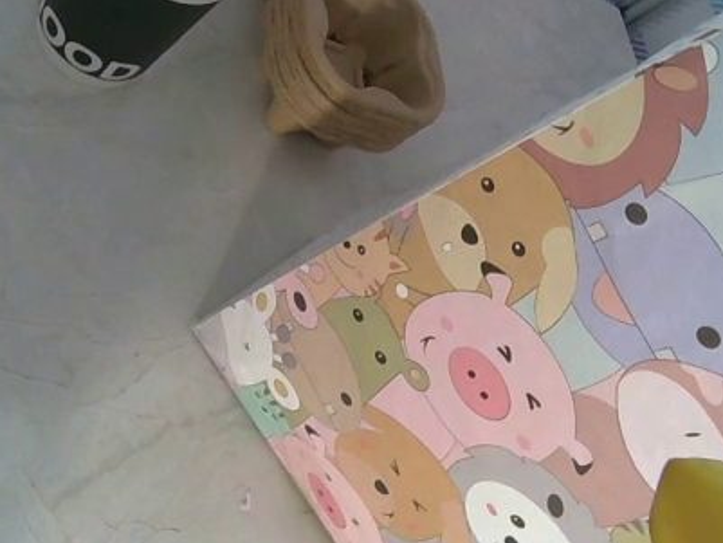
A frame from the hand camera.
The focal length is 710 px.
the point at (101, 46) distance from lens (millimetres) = 328
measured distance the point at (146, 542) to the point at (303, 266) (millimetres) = 143
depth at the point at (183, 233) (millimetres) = 373
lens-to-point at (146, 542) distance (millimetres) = 309
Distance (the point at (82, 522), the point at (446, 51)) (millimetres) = 469
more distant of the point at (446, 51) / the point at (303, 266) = point at (446, 51)
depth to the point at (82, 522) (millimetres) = 294
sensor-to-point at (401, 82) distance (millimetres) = 438
